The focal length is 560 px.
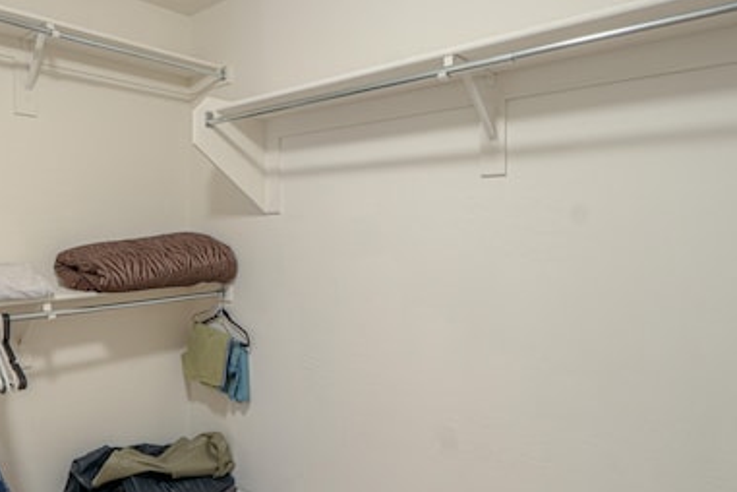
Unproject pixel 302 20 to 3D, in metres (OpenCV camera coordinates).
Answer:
(-0.27, -0.93, 2.24)

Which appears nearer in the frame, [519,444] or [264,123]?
[519,444]

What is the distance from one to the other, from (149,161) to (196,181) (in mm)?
239

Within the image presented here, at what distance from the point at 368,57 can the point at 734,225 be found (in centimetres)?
126

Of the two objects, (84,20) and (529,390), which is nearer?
(529,390)

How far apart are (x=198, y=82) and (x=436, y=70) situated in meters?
1.53

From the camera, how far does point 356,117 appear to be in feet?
6.86

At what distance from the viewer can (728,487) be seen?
1.40 metres

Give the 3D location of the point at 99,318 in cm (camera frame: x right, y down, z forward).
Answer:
(-121, 32, 245)

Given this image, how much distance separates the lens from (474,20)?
176 centimetres

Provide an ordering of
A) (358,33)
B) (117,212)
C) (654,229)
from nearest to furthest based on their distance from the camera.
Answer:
(654,229) < (358,33) < (117,212)

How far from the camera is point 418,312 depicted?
1.94 m

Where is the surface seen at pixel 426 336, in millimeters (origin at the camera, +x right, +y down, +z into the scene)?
(190, 301, 1922)

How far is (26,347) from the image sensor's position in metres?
2.23

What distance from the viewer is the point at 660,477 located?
149 cm

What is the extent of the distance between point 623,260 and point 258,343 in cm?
157

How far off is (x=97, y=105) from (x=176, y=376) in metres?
1.35

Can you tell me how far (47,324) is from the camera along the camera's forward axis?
228 centimetres

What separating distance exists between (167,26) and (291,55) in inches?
32.8

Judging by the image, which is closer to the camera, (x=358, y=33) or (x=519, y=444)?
(x=519, y=444)

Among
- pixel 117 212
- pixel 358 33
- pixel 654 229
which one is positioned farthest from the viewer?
pixel 117 212

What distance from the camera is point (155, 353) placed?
2.67 meters

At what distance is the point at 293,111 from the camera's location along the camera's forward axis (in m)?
2.29
